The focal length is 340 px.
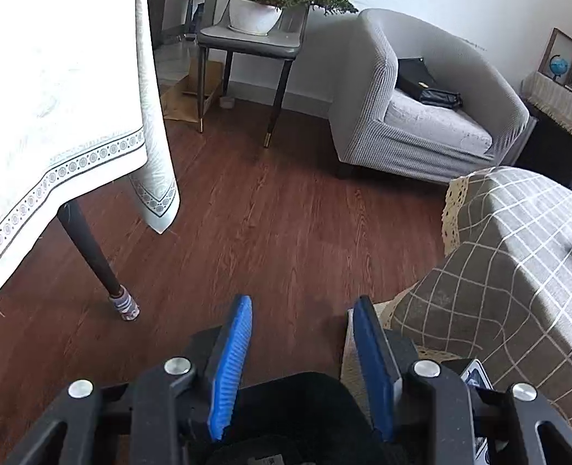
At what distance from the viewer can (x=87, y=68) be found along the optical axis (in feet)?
0.876

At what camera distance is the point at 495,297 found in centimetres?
29.3

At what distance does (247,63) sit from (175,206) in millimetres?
1356

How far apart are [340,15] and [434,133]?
0.776m

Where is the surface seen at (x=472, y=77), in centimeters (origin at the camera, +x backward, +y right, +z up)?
(-120.5, 81.8, 67.9)

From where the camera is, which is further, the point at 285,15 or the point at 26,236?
the point at 285,15

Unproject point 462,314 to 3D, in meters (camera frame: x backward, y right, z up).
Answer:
(-0.326, 0.192, -0.092)

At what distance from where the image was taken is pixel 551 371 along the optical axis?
20.6 cm

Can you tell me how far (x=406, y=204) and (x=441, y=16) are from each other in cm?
99.5

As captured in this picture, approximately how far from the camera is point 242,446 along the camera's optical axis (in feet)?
1.775

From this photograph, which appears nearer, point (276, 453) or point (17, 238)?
point (17, 238)

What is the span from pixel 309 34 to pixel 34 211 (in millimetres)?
1538

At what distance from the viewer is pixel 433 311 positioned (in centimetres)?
35.5

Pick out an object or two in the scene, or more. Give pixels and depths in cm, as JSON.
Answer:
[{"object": "plant", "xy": [267, 13], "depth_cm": 113.1}, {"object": "grey armchair", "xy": [420, 112], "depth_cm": 106.2}, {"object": "bin", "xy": [299, 390], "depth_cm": 43.1}, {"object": "checked round table", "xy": [525, 293], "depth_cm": 25.0}]

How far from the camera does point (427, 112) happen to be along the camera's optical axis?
107.1 centimetres

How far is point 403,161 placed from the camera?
3.826 feet

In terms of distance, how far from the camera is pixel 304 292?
865 millimetres

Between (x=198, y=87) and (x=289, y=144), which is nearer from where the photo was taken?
(x=198, y=87)
